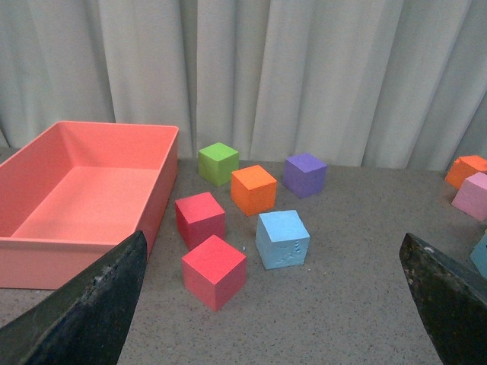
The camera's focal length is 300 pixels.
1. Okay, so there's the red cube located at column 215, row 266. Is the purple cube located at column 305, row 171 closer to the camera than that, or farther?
farther
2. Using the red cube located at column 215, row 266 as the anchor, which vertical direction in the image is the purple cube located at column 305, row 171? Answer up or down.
up
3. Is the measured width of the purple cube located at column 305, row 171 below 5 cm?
nope
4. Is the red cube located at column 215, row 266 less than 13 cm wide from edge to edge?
yep
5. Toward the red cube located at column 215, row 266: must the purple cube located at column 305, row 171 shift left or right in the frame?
left
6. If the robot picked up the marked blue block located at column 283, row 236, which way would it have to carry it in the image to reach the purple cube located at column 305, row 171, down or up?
up
